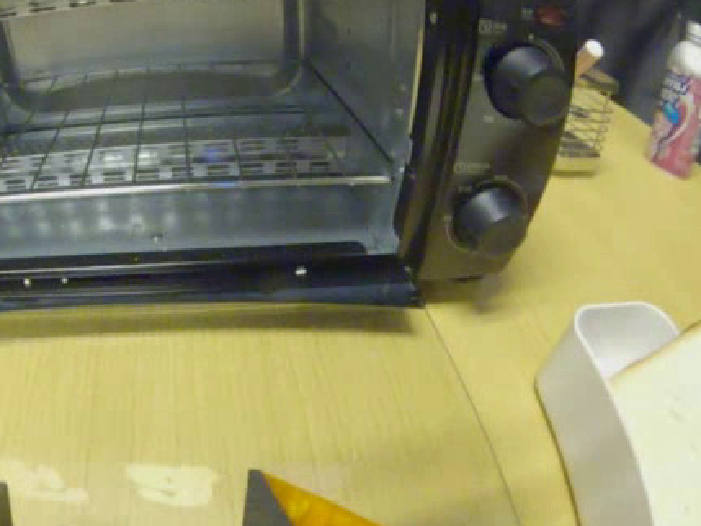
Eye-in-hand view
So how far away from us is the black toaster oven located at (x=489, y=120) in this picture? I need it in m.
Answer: It's roughly 0.212 m from the lens.
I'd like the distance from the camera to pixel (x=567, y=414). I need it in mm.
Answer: 216 mm or so.
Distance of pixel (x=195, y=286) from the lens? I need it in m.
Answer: 0.235 m or so.
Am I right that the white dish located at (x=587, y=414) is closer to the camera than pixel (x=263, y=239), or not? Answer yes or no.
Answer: Yes
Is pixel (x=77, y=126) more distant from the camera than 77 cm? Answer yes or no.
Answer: No
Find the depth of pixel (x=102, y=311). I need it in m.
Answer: Roughly 0.244 m.
